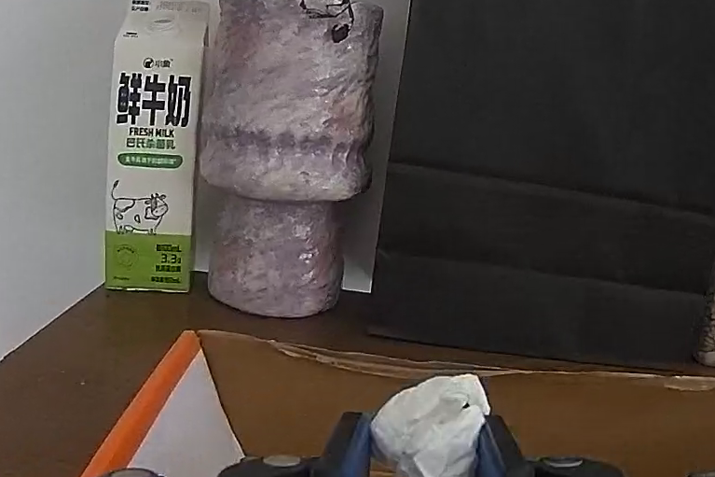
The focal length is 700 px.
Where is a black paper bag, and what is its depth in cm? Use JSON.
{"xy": [571, 87], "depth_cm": 47.8}
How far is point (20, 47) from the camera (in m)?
0.573
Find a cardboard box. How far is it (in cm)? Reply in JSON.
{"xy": [225, 399], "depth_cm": 31.1}
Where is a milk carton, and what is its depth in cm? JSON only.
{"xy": [158, 49], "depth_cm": 48.5}
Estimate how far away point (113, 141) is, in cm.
49.6
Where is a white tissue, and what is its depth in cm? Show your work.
Position in the image: (427, 427)
Opposite edges: (393, 469), (486, 414)
Size in the image = √((486 − 393)² + (469 − 414)²) = 108 px
Physical size ≈ 2.2 cm
Distance from the camera = focal length × physical size ÷ size in the image = 700 × 2.2 ÷ 108 = 14.3 cm
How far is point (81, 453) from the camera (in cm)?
31.2
